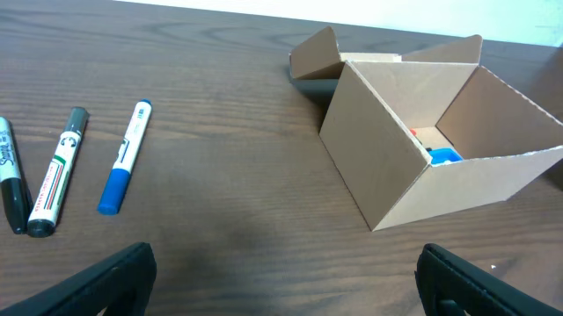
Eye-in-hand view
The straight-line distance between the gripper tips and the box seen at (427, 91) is 34 cm.
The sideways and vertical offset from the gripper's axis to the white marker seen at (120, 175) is 14 cm left and 5 cm down.
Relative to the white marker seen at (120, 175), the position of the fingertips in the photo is lower.
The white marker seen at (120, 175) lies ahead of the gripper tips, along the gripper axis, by 14 cm.
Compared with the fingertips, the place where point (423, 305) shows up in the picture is lower.
